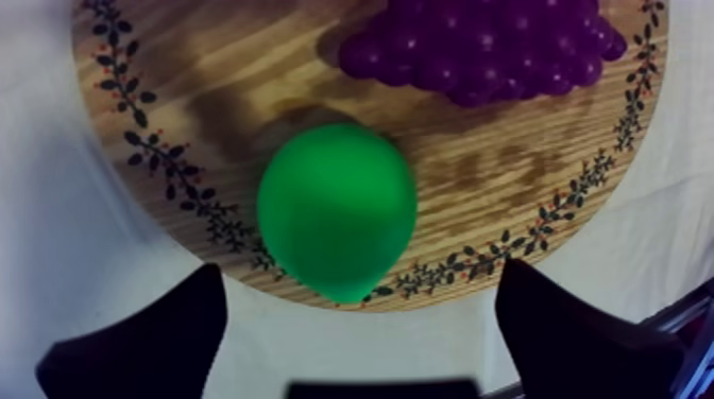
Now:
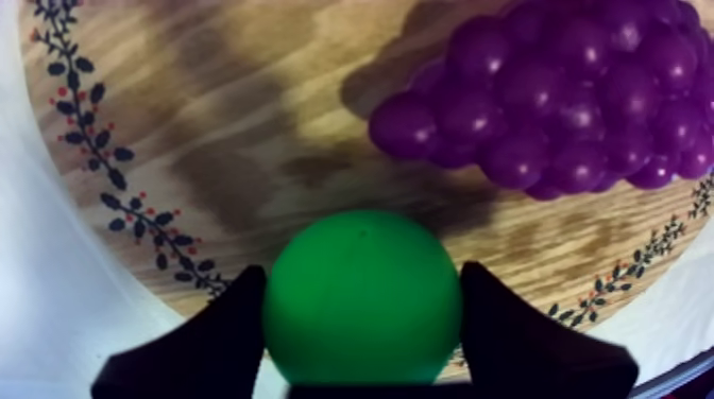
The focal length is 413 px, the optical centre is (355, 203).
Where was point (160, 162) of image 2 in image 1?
[177, 103]
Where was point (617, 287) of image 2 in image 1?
[561, 215]
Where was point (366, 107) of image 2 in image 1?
[334, 54]
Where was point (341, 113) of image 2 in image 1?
[317, 62]
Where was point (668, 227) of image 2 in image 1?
[598, 159]
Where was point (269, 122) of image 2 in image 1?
[263, 71]
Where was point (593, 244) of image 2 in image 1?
[530, 174]
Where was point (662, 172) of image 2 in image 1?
[558, 77]
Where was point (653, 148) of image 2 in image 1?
[546, 58]
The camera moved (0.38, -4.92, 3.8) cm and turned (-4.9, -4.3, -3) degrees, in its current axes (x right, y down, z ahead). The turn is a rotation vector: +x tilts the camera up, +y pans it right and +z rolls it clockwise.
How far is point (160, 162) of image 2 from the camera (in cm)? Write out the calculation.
Match in image 1: (177, 103)
Lens distortion: too large to triangulate
Depth by eye ≈ 13.3 cm
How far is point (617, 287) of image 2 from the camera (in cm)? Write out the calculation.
Match in image 1: (561, 215)
Lens distortion: too large to triangulate
Depth by eye ≈ 18.5 cm
